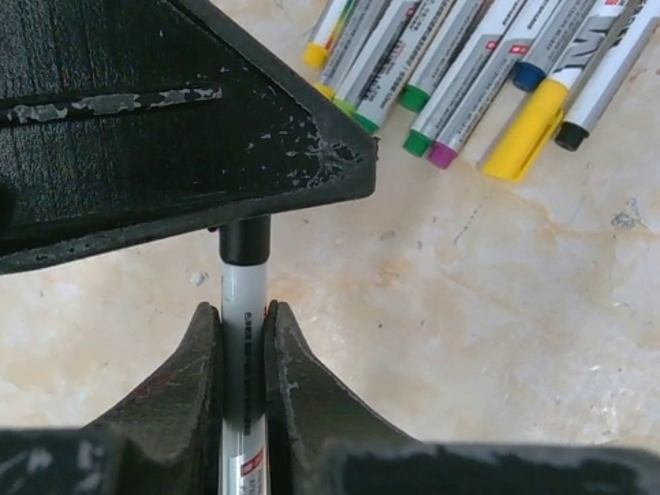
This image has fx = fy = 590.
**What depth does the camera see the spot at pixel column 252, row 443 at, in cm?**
Approximately 11.7 cm.

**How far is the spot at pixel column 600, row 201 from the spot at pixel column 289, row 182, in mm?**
The distance is about 163 mm.

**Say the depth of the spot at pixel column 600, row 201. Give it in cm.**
The depth is 23.2 cm.

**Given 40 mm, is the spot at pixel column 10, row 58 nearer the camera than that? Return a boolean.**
False

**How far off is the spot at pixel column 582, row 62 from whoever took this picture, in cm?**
Somewhere near 22.6 cm.

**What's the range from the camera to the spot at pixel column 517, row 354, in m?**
0.235 m.

